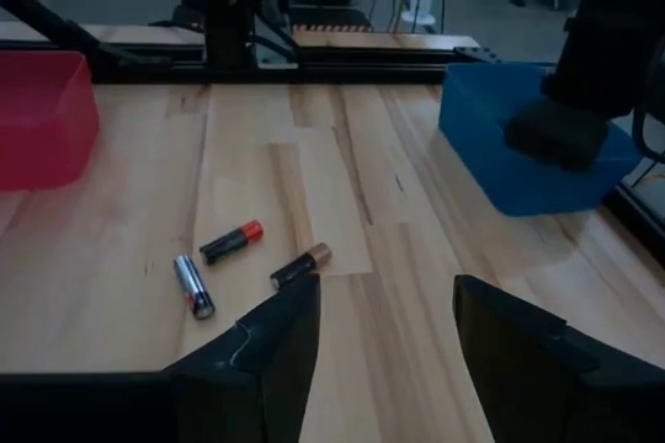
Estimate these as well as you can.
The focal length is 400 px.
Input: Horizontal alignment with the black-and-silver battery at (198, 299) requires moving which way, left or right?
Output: left
